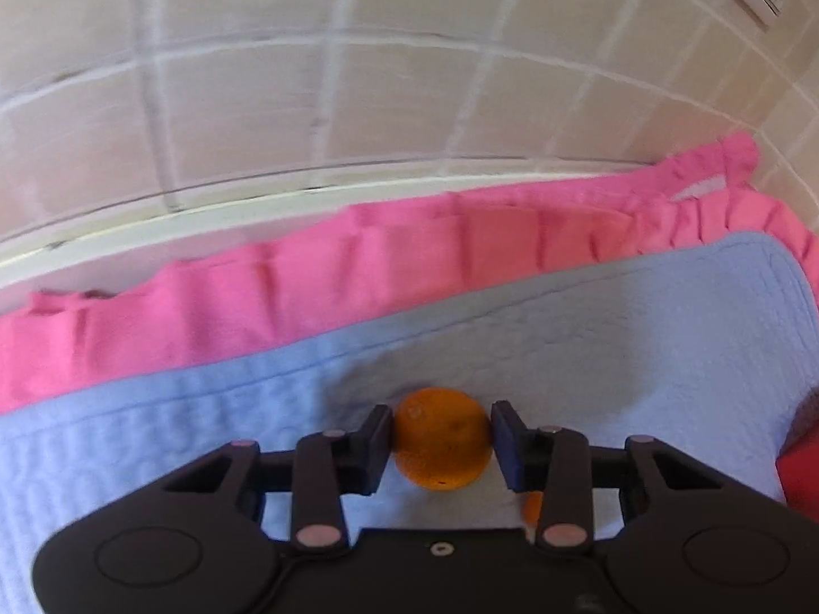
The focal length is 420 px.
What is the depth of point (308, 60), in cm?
14.7
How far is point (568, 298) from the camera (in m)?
0.241
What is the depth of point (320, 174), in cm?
20.6
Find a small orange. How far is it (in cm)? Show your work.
Pixel: (441, 430)
Endpoints: (443, 387), (443, 490)
Size in the image = 490 − 387 = 103 px
Actual size ≈ 3.8 cm
Depth = focal length × actual size ÷ size in the image = 420 × 3.8 ÷ 103 = 15.5 cm
